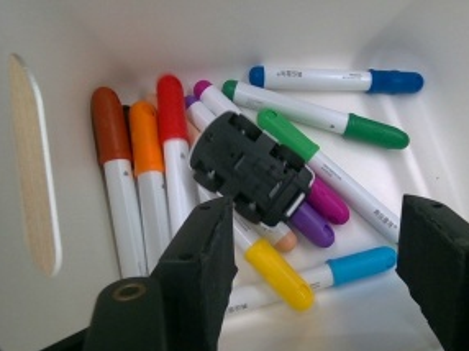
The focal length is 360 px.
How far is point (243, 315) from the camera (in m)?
0.217
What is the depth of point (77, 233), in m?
0.150
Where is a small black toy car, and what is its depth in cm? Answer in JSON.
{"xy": [250, 168], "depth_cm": 19.9}
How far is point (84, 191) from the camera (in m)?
0.172
